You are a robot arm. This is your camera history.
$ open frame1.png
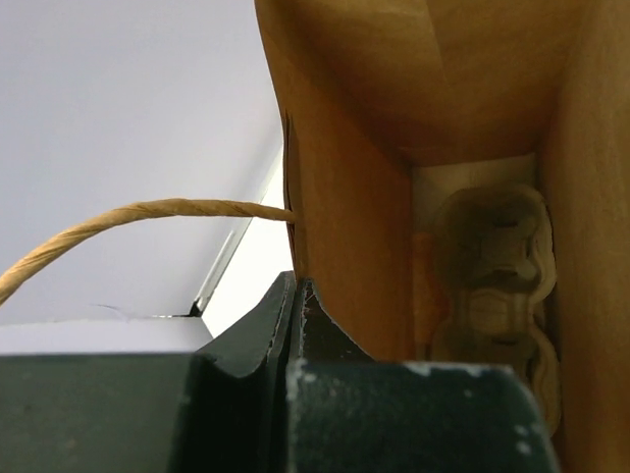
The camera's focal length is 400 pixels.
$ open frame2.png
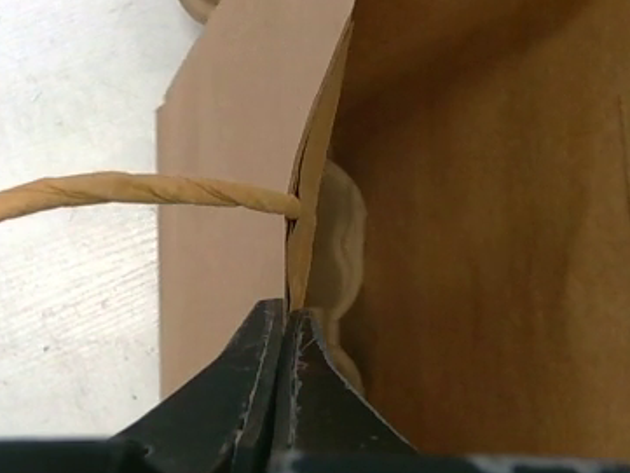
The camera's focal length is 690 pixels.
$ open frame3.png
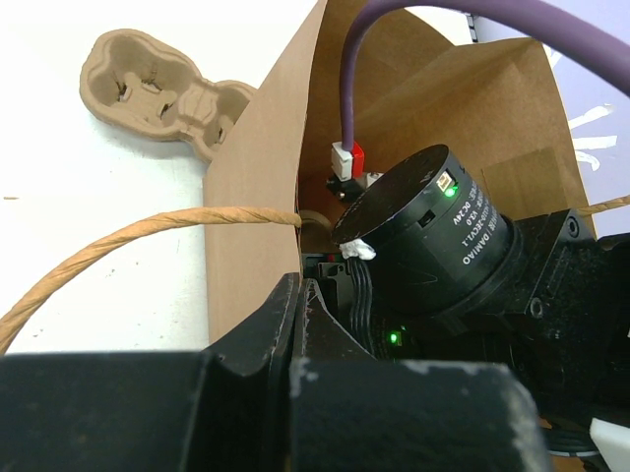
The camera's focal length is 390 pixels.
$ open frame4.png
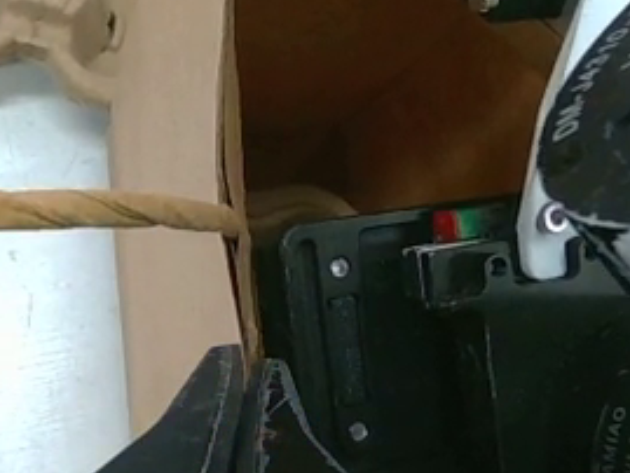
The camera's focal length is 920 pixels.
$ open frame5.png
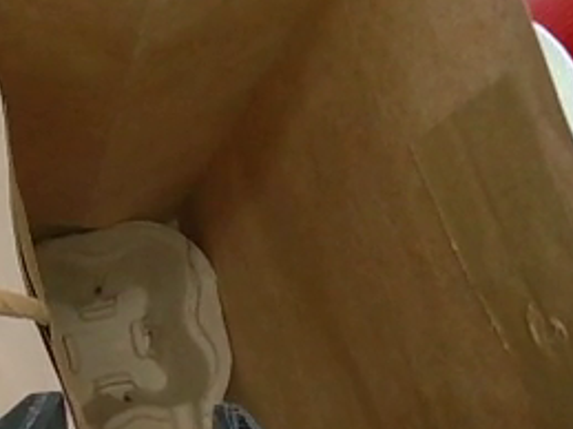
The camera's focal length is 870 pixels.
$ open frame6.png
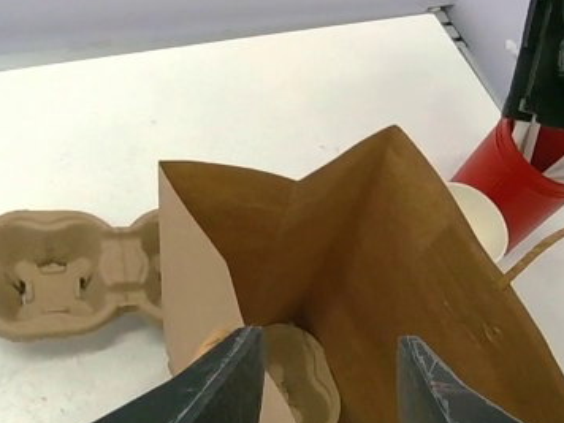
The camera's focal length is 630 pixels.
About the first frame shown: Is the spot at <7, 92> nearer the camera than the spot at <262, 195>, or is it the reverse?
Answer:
the spot at <7, 92>
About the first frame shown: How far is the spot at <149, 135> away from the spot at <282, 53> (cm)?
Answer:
approximately 45.8 cm
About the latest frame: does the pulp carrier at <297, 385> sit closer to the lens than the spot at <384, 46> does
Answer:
yes
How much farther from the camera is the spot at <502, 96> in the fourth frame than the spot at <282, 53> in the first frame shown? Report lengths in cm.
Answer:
14.2 cm
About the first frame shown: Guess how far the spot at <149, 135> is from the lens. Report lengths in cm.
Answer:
approximately 55.4 cm
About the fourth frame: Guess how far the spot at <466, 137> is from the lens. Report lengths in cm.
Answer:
approximately 32.2 cm
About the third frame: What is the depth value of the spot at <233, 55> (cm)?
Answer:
approximately 49.5 cm
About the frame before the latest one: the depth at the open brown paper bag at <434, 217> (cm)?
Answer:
approximately 23.3 cm
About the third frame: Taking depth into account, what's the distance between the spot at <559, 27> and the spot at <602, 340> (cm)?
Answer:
approximately 10.0 cm
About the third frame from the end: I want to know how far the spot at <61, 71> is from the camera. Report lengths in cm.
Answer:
approximately 43.0 cm
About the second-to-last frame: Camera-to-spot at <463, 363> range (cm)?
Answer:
approximately 24.1 cm
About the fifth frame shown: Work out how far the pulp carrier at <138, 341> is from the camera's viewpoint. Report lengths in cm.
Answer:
approximately 42.7 cm
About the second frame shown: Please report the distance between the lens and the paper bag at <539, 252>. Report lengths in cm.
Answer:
approximately 25.8 cm
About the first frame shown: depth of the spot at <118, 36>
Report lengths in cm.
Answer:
approximately 46.0 cm
